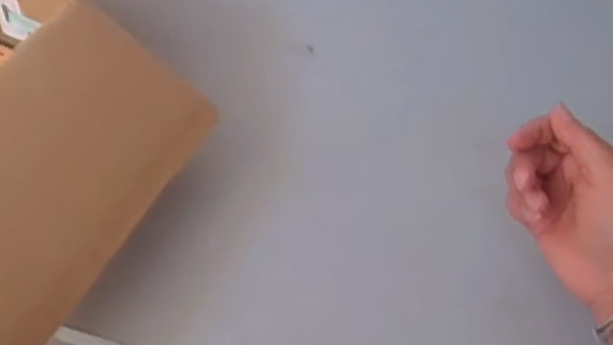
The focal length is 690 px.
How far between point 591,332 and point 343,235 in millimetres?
185

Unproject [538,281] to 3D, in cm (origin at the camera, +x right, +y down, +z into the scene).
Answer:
(14.9, 6.8, 45.9)

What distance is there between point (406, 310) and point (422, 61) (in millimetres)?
206

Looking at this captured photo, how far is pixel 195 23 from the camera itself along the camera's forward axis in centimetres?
63.8

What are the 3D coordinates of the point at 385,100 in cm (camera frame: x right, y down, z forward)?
(6.6, -6.1, 57.1)

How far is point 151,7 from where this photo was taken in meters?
0.639

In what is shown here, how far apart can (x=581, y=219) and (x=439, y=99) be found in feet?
0.576

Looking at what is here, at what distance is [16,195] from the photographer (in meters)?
0.422

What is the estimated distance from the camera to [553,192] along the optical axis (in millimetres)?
455

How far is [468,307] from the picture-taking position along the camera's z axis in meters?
0.489

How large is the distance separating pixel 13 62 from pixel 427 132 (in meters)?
0.310

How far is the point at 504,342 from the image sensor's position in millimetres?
470

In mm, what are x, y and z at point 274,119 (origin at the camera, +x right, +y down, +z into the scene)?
(-27, -47, 582)

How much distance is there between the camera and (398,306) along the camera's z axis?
20.48 inches

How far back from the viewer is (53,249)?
411mm

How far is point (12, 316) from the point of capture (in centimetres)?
38.5
